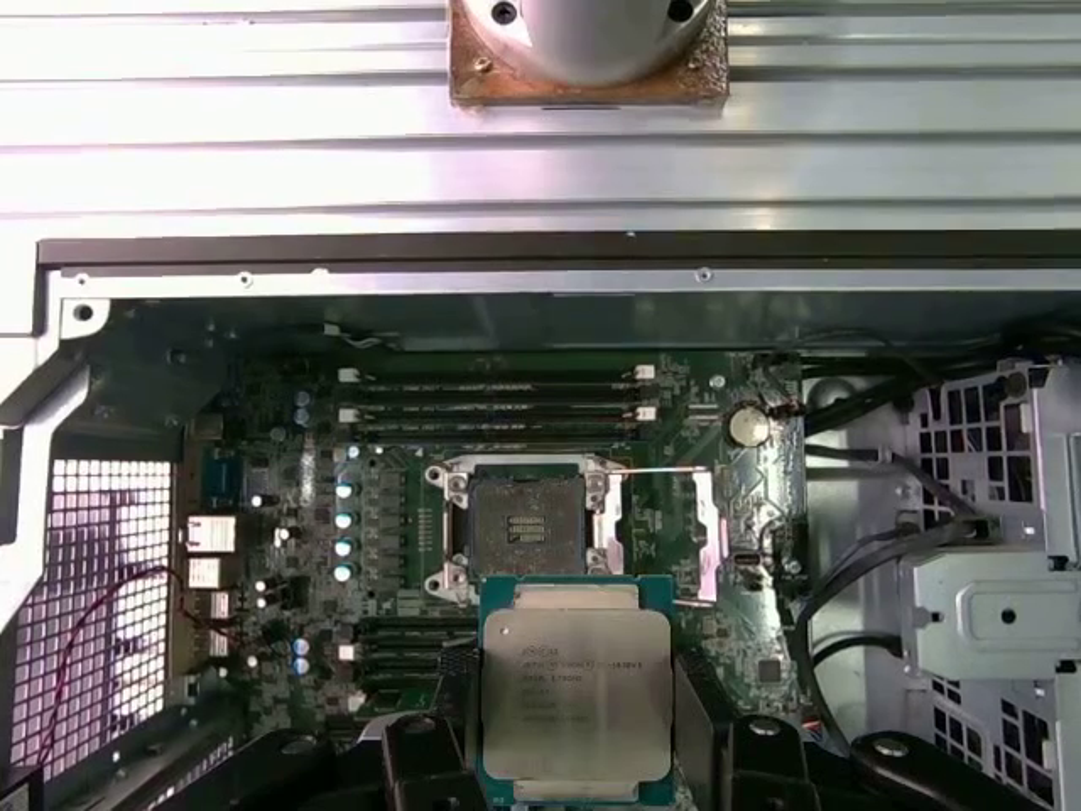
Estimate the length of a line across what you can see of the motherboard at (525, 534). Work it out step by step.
True span ~ 28.6 cm
Edge pixels: (239, 553), (802, 517)
Span in pixels = sqrt((802 - 239)**2 + (553 - 517)**2) = 564 px
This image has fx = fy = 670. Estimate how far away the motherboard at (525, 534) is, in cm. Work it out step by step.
Distance from the camera = focal length * true span / span in pixels = 670 * 28.6 / 564 = 34.0 cm
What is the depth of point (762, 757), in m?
0.10
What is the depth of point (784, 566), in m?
0.34
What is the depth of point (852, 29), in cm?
37.8
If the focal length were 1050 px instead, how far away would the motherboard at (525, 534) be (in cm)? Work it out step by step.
Distance from the camera = focal length * true span / span in pixels = 1050 * 28.6 / 564 = 53.2 cm
